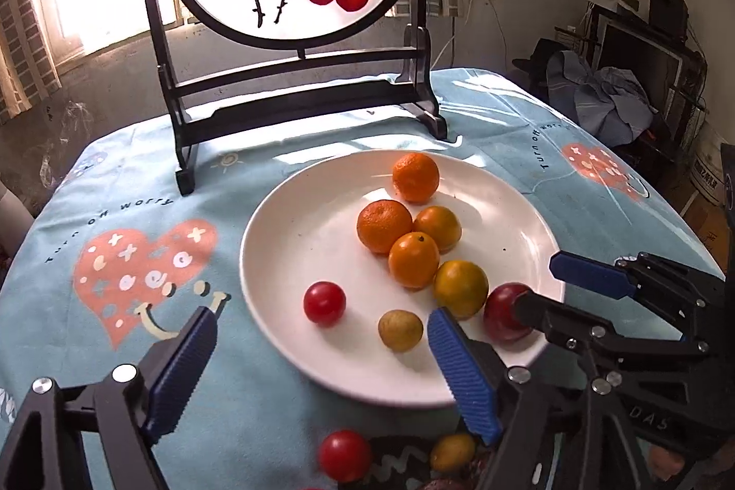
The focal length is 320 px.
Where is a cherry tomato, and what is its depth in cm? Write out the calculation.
Pixel: (324, 302)
Opposite edges: (314, 323), (334, 283)
Size in pixels = sqrt((334 - 314)^2 + (323 - 283)^2) = 45 px
Real size: about 3.0 cm
Distance = focal length * real size / size in pixels = 320 * 3.0 / 45 = 21.3 cm
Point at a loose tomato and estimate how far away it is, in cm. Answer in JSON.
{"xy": [343, 455], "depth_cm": 13.4}
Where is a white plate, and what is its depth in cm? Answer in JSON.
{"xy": [280, 226], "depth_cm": 27.1}
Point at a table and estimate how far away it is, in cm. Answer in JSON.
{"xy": [61, 351], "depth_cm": 18.6}
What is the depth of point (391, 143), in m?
0.388
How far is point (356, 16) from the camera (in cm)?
33.0
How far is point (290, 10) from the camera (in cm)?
32.2
